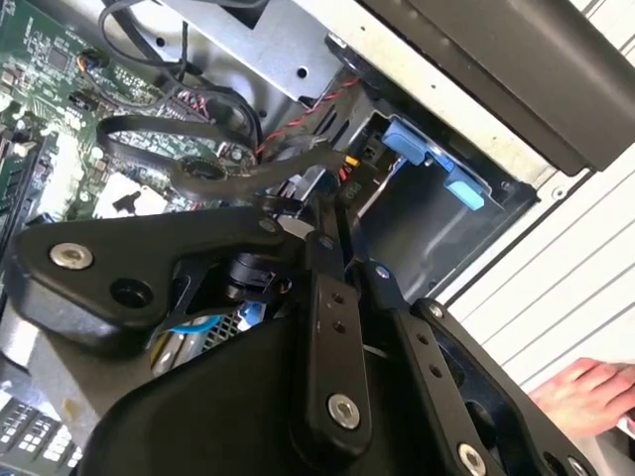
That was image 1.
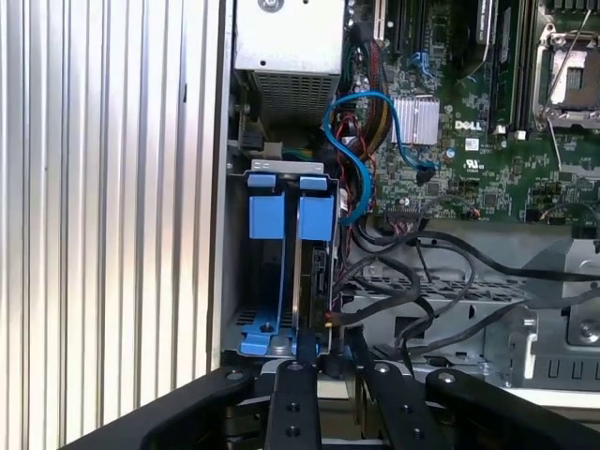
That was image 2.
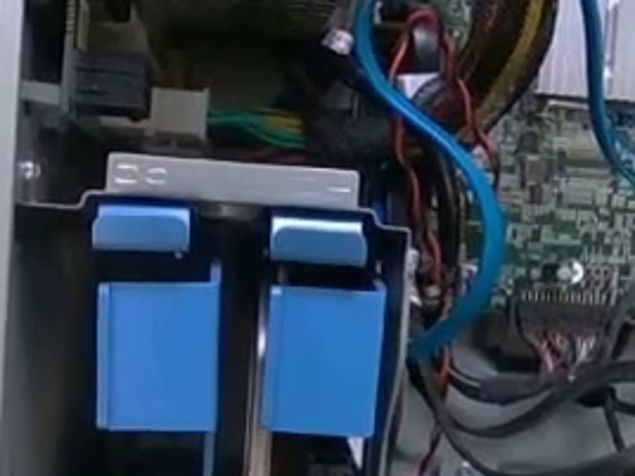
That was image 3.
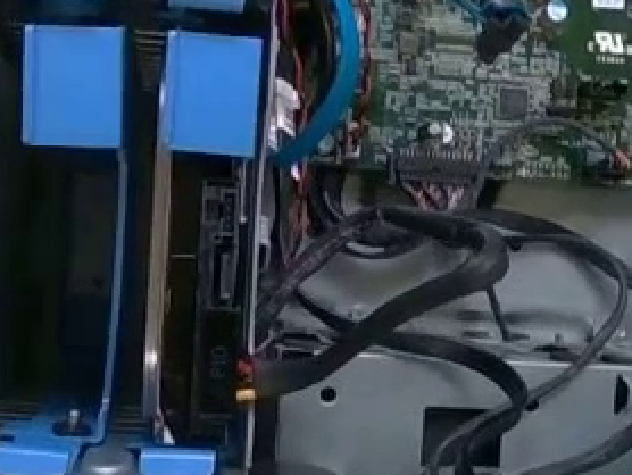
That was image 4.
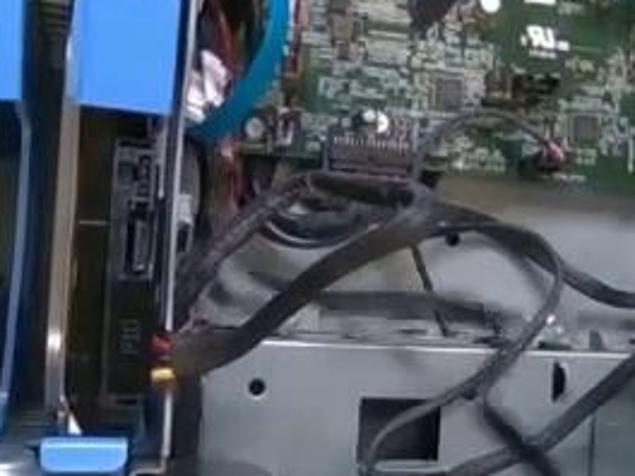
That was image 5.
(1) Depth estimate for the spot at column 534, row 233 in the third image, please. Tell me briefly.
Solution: Estimated at 30.8 cm.
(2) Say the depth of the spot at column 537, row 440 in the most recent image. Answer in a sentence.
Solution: Its depth is about 26.5 cm.
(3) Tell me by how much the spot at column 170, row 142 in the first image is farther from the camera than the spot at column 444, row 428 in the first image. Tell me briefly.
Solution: About 21.6 cm.
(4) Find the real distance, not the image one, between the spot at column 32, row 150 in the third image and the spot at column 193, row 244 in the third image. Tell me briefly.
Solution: Somewhere around 3.2 cm.
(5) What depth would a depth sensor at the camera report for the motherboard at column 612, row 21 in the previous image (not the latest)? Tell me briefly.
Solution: Estimated at 36.2 cm.
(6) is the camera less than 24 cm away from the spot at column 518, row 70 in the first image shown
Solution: yes
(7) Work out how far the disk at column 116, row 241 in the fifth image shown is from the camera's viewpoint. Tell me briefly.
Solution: Approximately 19.6 cm.
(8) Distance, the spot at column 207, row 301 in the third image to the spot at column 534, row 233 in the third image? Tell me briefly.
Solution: approx 17.1 cm
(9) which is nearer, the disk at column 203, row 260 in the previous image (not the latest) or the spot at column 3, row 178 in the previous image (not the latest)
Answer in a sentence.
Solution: That's the disk at column 203, row 260 in the previous image (not the latest).
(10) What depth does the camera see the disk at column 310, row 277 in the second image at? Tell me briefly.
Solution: 23.4 cm.
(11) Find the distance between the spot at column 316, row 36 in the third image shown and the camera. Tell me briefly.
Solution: Roughly 27.8 cm from the viewpoint.
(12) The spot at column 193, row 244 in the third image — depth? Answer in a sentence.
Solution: The spot at column 193, row 244 in the third image sits about 16.5 cm away.
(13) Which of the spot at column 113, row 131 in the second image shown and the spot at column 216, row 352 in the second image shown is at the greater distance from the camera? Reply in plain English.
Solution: The spot at column 113, row 131 in the second image shown, by depth.
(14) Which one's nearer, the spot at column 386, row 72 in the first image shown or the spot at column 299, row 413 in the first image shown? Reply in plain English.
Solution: Looks like the spot at column 299, row 413 in the first image shown.
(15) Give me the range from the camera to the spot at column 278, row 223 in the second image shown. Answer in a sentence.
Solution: It's roughly 22.7 cm from the lens.
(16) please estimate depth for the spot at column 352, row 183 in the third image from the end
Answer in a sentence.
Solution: The camera is 16.6 cm from the spot at column 352, row 183 in the third image from the end.
